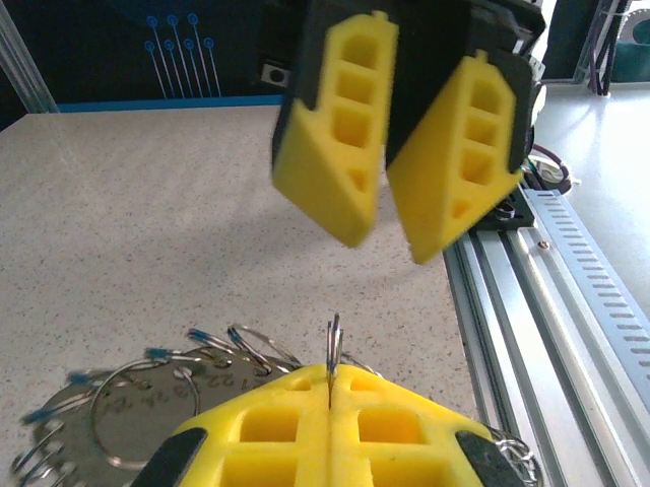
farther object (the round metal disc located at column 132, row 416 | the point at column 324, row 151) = The round metal disc located at column 132, row 416
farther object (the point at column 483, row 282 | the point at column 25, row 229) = The point at column 25, row 229
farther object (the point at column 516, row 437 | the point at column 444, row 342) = The point at column 444, row 342
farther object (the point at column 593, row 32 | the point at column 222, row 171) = The point at column 593, row 32
